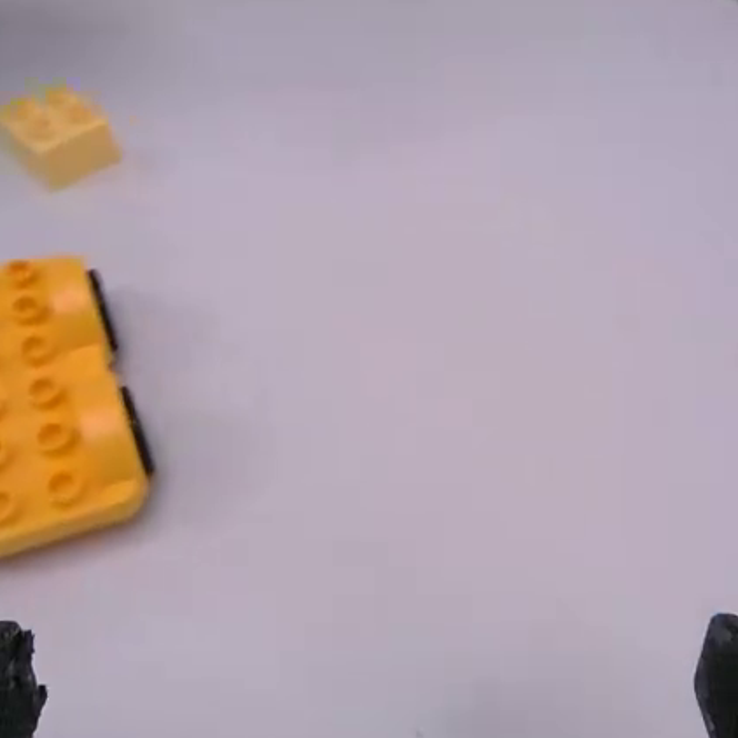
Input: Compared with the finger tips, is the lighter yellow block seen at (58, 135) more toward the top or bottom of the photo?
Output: The lighter yellow block seen at (58, 135) is closer to the top edge than the finger tips.
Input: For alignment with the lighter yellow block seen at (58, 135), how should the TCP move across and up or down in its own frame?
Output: Move the gripper 116 millimetres left and 53 millimetres up.
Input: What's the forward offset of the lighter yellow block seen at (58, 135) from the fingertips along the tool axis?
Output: About 204 millimetres along the axis.
